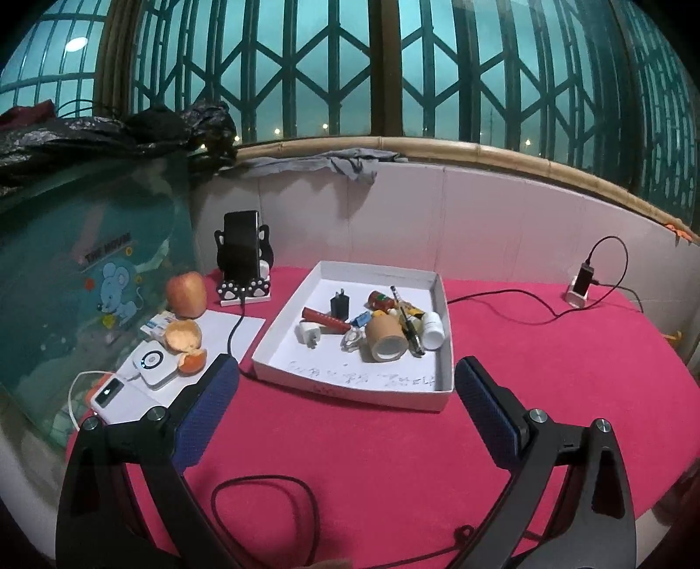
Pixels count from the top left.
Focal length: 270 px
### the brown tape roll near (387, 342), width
4.9 cm

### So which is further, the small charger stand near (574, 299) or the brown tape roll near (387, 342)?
The small charger stand

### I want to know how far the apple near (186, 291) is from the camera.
41.7 cm

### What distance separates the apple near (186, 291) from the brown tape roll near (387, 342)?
35.0 cm

